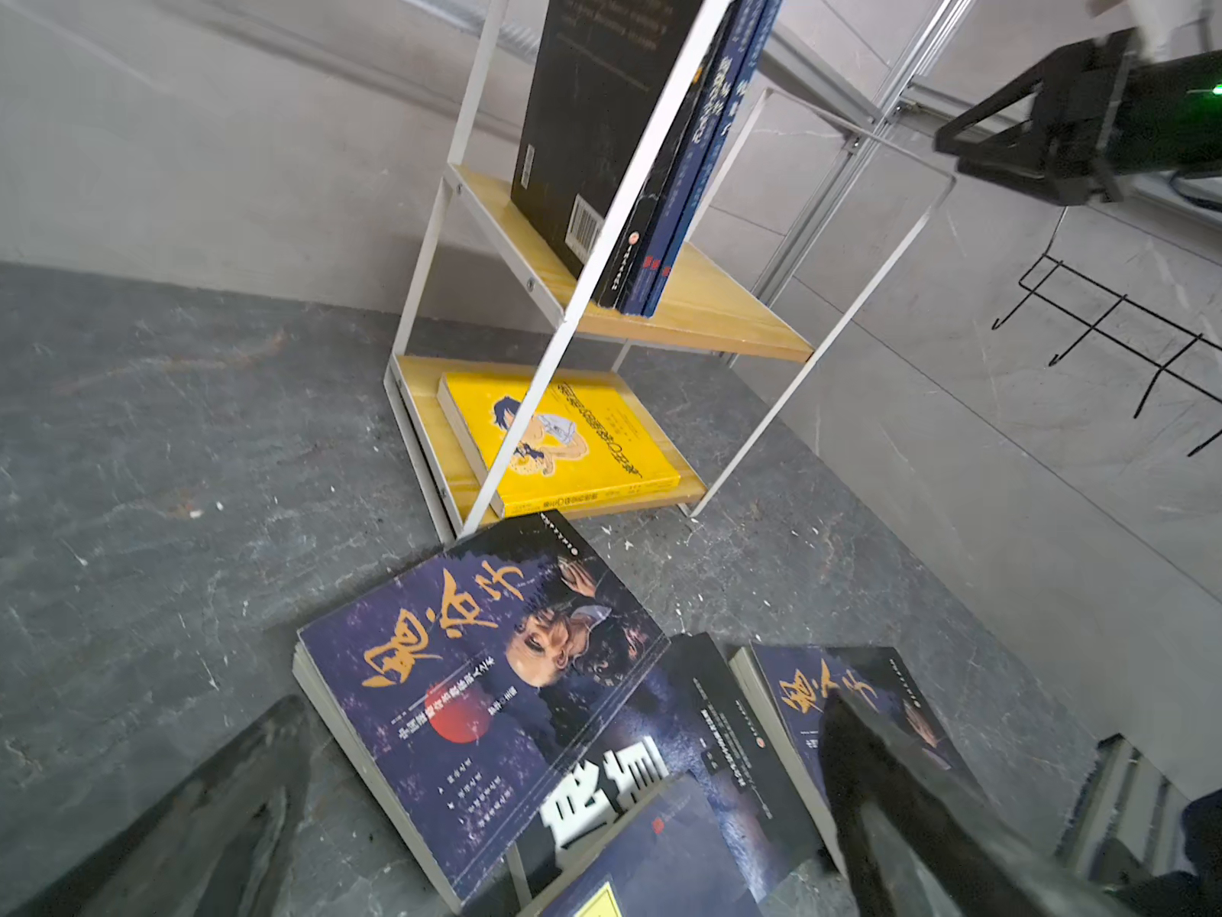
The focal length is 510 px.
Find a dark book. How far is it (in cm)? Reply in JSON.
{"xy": [468, 676], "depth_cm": 30.7}
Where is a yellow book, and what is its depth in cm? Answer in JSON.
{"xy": [590, 460], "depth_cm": 47.6}
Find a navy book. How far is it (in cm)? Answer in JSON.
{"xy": [661, 864], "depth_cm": 27.3}
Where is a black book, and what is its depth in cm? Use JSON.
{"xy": [610, 43], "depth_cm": 27.2}
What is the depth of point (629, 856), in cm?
26.8
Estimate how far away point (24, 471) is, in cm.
31.0
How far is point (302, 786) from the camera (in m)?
0.093
